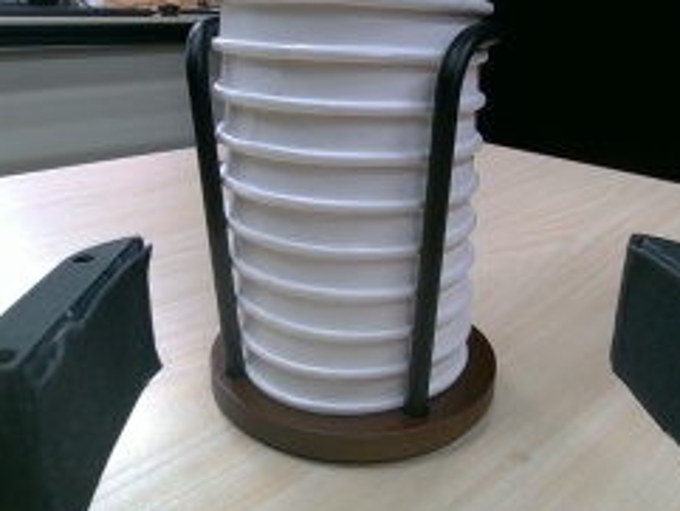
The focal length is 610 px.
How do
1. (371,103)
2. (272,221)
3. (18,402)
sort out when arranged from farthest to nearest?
(272,221) → (371,103) → (18,402)

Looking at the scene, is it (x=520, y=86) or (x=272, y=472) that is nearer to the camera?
(x=272, y=472)

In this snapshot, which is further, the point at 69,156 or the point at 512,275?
the point at 69,156

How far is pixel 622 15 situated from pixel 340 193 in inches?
27.54

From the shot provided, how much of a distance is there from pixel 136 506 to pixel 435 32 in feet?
0.516

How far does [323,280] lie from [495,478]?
0.082m

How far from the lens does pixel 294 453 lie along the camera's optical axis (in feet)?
0.653

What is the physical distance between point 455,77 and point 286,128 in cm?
4.7

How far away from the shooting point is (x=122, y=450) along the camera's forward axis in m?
0.198

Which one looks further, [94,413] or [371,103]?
[371,103]

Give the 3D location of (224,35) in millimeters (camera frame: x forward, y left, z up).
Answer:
(176, 34, 65)

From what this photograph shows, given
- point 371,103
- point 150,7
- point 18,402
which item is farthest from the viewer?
point 150,7

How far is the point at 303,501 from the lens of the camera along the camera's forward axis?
0.181 meters

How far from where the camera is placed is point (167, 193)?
0.461 metres

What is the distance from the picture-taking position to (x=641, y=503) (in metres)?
0.185

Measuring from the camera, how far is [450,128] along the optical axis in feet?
0.533

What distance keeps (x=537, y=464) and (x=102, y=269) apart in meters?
0.162

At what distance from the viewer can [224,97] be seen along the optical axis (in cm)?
17.9

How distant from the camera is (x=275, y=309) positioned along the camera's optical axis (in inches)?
7.64

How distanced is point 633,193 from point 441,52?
391 millimetres

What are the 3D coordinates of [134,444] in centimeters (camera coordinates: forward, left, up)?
(20.0, 6.7, -6.2)

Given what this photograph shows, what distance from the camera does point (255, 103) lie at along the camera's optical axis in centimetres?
16.9

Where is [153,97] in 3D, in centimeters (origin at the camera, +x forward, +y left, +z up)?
(155.3, 48.1, 40.8)
